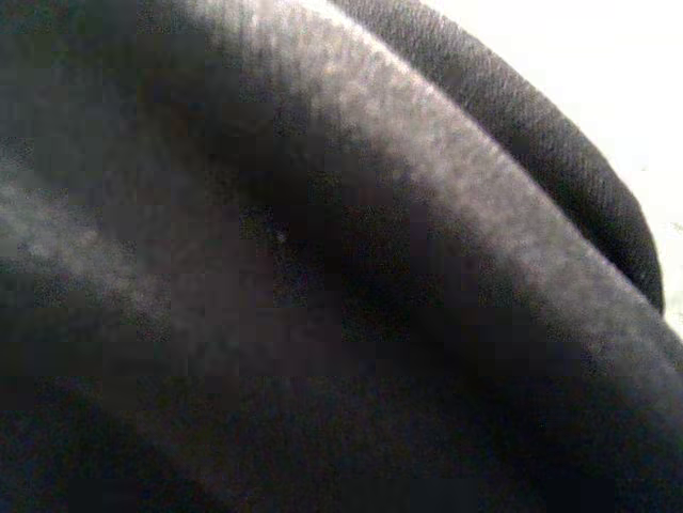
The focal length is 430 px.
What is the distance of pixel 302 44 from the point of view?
2.43 inches

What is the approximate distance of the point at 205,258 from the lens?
7.6 cm

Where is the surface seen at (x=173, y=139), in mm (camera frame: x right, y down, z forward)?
(-26, -19, 67)

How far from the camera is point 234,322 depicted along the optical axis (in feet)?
0.23

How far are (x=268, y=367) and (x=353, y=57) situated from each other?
0.05 metres

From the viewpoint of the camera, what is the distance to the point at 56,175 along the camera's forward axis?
60 mm

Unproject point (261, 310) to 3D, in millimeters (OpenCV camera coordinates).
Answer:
(-13, 8, 71)

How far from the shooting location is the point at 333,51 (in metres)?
0.06

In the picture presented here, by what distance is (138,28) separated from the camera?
56 mm

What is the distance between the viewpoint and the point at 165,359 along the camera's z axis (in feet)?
0.21

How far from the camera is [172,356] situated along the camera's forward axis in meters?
0.07

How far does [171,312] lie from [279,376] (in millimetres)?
20

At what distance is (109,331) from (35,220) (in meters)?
0.02

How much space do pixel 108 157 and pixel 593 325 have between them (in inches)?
3.17

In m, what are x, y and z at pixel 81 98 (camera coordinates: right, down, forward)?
(-0.037, -0.023, 0.060)

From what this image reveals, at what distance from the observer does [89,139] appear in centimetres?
6.2
